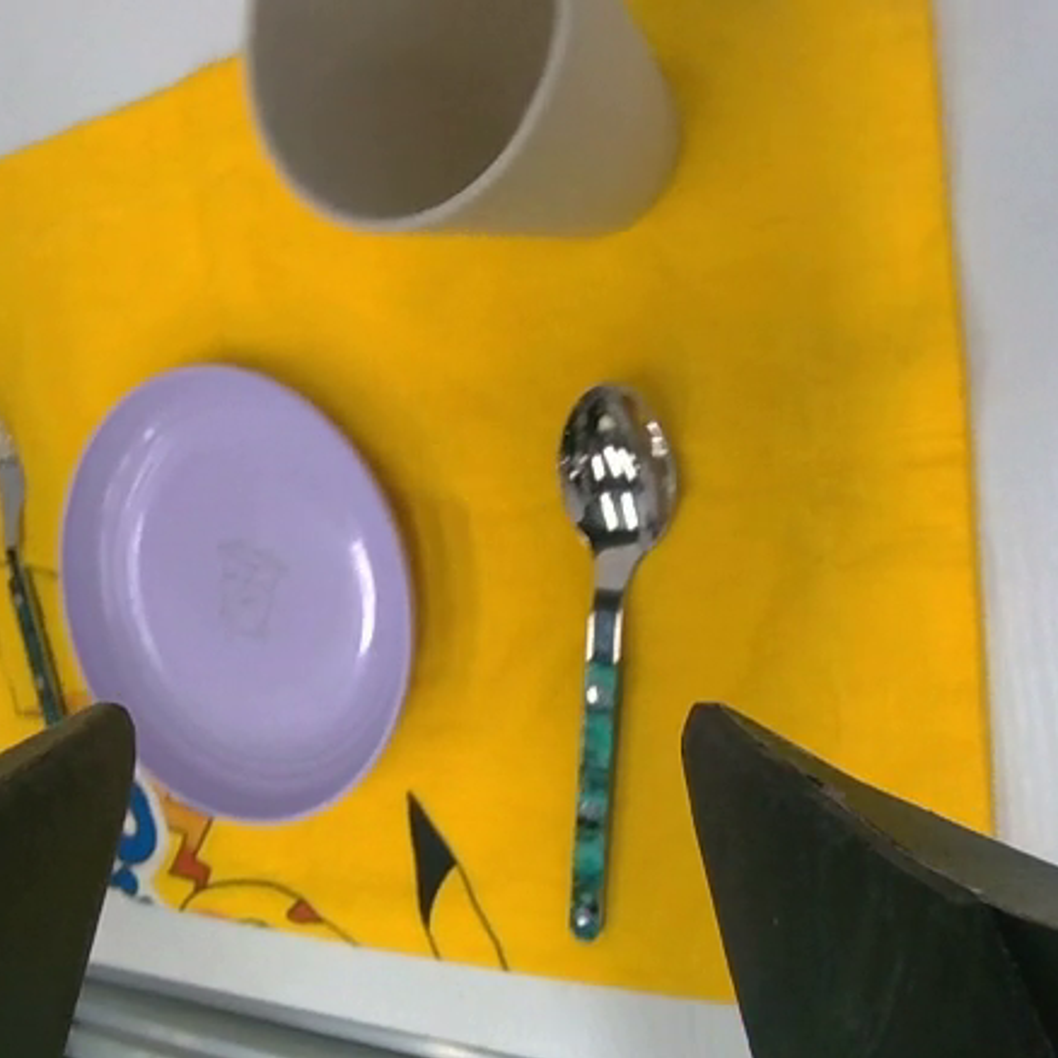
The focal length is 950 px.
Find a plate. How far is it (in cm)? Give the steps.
Position in the image: (240, 605)
Endpoints: (204, 365), (269, 819)
Span in the image = sqrt((269 - 204)**2 + (819 - 365)**2) = 459 px
Real span ~ 20.4 cm
Depth = focal length * real span / span in the image = 950 * 20.4 / 459 = 42.2 cm
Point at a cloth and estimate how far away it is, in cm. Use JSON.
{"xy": [776, 303], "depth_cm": 30.0}
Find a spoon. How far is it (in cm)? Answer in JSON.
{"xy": [614, 457], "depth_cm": 31.4}
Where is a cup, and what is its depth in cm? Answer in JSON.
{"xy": [411, 114], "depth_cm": 26.7}
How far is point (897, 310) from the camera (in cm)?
28.3
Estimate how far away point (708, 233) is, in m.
0.306
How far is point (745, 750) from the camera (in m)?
0.123
